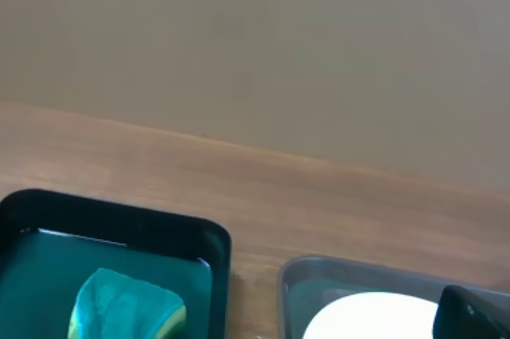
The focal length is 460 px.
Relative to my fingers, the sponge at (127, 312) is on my left.
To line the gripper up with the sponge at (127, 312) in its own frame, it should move 4.9 cm to the left and 14.7 cm down.
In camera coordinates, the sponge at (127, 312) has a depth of 29.0 cm.
